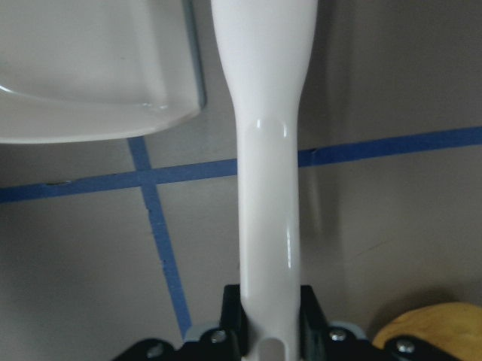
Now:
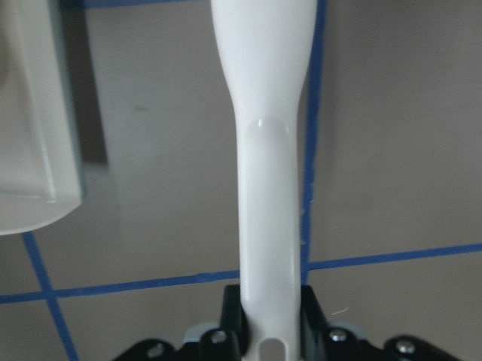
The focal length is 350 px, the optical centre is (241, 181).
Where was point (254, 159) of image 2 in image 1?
moved
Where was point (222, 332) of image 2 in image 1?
on the gripper
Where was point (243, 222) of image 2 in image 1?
moved
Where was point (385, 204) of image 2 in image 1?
out of view
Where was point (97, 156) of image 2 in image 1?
hidden
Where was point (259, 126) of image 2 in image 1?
moved
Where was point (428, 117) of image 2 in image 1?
out of view
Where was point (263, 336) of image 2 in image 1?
moved
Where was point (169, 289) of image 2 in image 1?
out of view
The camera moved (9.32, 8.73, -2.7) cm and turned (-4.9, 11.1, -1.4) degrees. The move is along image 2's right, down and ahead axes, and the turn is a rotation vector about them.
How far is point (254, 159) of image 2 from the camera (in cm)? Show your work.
Match in image 1: it moved, so can't triangulate
Depth ≈ 13.4 cm
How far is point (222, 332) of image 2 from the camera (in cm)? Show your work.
Match in image 1: it moves with the camera, so can't triangulate
Depth ≈ 11.5 cm
